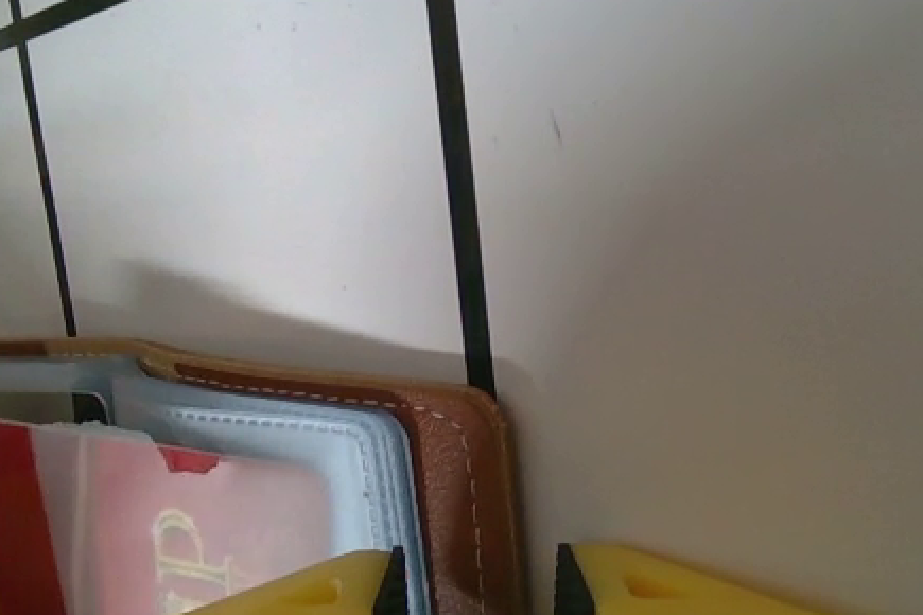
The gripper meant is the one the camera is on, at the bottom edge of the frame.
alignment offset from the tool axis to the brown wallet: left 0.003 m, up 0.017 m
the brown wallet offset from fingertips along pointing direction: 0.008 m
